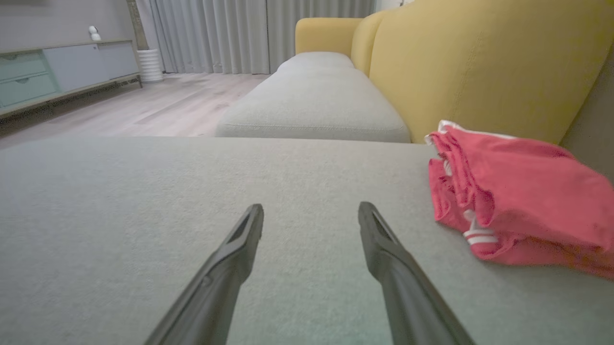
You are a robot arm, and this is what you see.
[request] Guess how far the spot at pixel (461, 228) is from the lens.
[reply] 23.2 centimetres
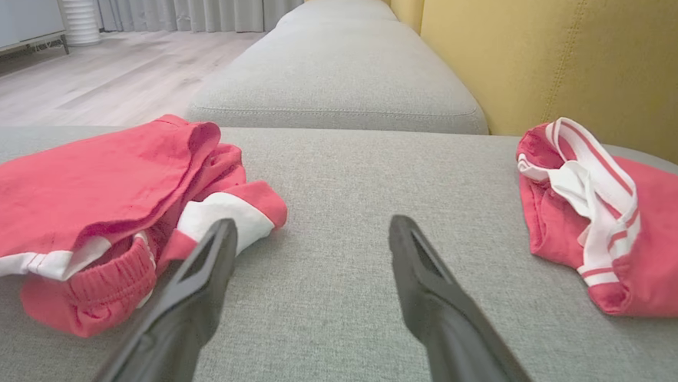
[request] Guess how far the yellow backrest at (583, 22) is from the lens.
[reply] 52.7 centimetres
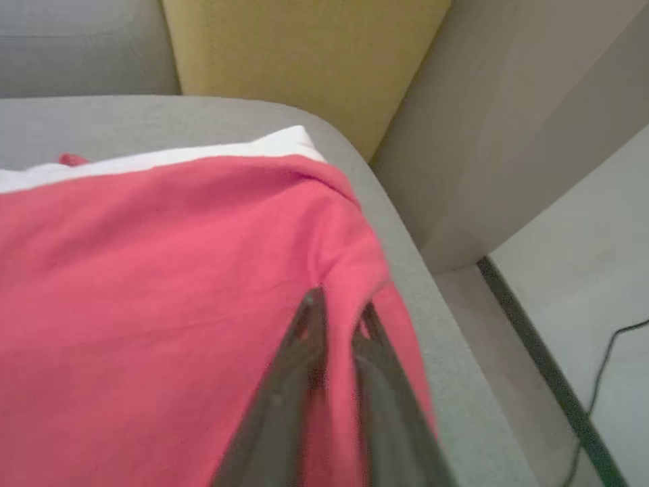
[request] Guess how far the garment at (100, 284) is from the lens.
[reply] 14.3 centimetres
